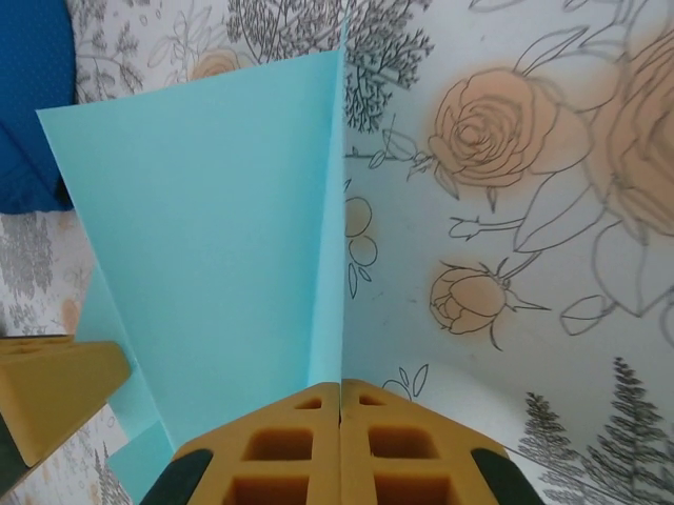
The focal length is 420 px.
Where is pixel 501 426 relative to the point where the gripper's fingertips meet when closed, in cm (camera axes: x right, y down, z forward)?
(3.8, 0.7, 0.3)

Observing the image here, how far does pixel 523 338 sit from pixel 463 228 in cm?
2.8

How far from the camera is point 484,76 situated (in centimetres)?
9.2

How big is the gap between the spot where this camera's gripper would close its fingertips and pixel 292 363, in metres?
0.04

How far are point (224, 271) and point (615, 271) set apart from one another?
10.7cm

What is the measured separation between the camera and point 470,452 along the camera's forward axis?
2.46 inches

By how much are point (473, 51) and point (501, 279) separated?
5.2 centimetres

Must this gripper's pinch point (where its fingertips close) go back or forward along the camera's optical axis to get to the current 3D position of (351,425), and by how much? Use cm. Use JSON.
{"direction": "back", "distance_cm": 2.3}

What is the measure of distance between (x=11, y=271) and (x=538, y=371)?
438 mm

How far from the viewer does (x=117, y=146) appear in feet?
0.48

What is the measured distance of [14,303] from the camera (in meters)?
0.37

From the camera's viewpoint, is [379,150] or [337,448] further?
[379,150]

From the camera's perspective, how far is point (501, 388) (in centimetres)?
9.6

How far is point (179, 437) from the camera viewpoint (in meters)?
0.15

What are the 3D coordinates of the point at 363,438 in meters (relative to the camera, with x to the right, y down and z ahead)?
(0.004, 0.031, 0.068)

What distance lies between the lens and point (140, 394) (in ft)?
0.51

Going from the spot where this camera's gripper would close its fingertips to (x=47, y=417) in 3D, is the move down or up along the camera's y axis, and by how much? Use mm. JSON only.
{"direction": "down", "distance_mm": 19}

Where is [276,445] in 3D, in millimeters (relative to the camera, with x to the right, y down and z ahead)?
(-11, 34, 73)

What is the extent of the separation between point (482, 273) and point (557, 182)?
0.03 metres

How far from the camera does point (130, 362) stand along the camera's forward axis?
15.6 centimetres

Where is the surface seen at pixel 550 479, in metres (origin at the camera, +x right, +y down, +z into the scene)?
(0.047, 0.050, 0.091)

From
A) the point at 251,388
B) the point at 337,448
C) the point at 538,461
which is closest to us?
the point at 337,448

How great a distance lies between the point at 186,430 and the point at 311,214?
93 millimetres

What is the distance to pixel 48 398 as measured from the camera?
13.4 centimetres

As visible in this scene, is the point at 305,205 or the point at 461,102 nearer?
the point at 461,102

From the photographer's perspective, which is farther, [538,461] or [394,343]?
[394,343]

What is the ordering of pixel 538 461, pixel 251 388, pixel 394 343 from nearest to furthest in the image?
1. pixel 538 461
2. pixel 394 343
3. pixel 251 388
